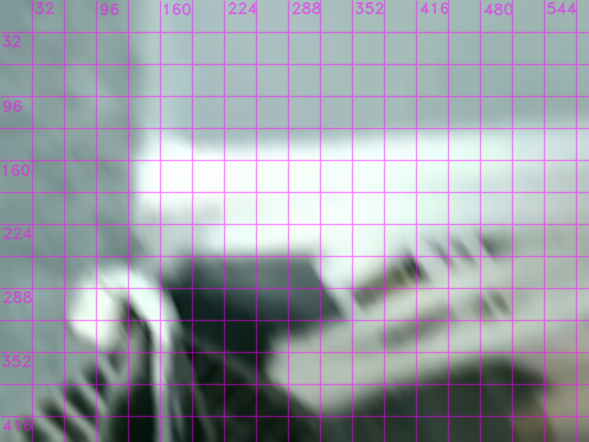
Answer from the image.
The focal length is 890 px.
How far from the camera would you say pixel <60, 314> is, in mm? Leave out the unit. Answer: 158
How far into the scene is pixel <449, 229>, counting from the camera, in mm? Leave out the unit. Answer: 152
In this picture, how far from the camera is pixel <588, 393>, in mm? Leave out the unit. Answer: 151
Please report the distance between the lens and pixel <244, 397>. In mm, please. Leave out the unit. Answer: 113
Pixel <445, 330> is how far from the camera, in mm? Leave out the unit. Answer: 151
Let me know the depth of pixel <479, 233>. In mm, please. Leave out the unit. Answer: 154
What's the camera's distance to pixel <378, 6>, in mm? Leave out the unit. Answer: 173
